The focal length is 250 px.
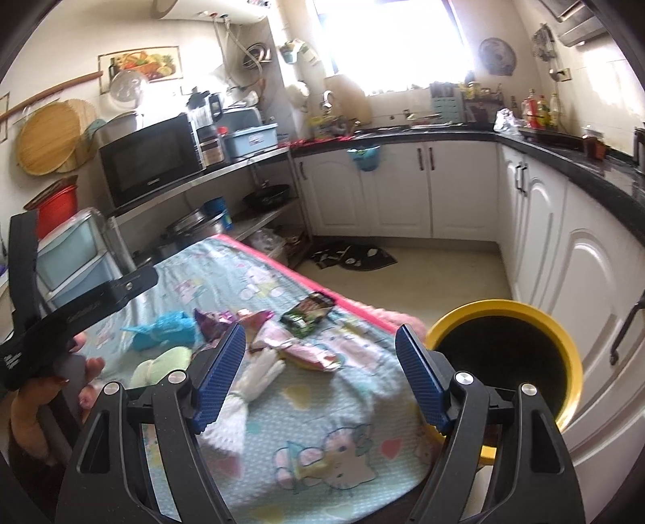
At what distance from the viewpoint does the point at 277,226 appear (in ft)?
5.664

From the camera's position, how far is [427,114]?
1425mm

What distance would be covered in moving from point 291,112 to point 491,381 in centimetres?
195.7

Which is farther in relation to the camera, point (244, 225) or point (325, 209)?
point (325, 209)

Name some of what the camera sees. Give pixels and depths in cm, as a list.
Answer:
- yellow-rimmed bin (504,363): 34.3 cm

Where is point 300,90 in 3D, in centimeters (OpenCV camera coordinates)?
(-15.1, -134.1, 155.9)

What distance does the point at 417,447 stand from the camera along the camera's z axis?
23.3cm

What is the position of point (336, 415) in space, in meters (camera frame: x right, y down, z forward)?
(0.016, 0.154, 0.219)

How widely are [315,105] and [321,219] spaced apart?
0.995 m

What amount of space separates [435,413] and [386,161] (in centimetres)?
141.2

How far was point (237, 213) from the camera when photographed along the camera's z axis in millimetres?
1607

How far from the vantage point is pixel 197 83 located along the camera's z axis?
1.165 metres

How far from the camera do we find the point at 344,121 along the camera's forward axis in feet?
5.364

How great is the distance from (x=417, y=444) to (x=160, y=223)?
1448 mm

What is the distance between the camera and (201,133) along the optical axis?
0.996 m

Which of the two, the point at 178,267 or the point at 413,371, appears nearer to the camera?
the point at 413,371

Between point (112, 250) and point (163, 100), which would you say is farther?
point (163, 100)

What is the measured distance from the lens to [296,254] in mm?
1618
